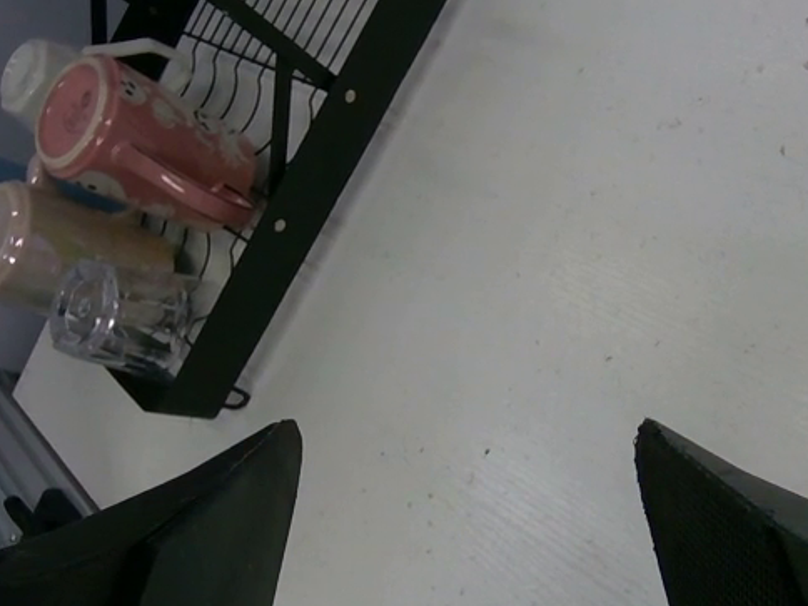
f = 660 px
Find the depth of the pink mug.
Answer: About 39.9 cm.
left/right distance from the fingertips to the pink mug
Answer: Should be 21.8 cm left.
